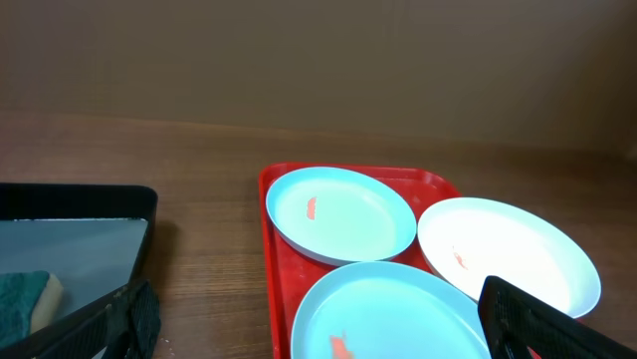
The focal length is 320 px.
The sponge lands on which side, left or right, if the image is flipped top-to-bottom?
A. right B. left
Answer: B
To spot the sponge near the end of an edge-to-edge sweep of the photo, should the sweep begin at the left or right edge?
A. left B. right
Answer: B
